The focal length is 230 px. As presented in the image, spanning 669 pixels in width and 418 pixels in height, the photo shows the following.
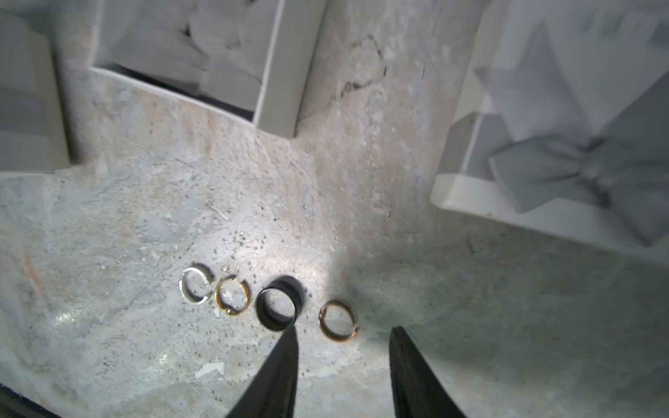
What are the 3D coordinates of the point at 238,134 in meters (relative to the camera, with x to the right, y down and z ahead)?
(-0.053, -0.035, 0.122)

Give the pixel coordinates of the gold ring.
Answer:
(232, 295)

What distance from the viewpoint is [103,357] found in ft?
0.513

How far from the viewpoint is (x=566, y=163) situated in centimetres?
7.4

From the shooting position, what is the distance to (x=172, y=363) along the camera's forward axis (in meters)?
0.146

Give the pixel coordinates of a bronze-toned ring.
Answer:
[337,320]

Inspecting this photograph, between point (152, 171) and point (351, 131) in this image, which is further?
point (152, 171)

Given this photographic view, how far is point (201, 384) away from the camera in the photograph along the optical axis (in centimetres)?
14.4

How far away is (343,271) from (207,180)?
8.6cm

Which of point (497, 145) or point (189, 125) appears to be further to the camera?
point (189, 125)

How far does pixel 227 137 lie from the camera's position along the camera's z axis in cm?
12.3

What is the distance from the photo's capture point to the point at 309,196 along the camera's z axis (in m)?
0.119

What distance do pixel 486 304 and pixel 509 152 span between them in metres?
0.069

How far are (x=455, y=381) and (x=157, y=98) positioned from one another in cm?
20.7

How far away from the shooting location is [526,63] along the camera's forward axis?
0.076m

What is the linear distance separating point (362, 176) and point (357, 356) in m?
0.087

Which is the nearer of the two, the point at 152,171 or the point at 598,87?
the point at 598,87

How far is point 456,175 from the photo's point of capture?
0.084m

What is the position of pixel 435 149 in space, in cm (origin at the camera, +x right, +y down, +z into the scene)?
(4.3, -2.4, 10.7)

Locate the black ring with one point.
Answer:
(277,307)

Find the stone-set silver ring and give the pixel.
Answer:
(195,285)
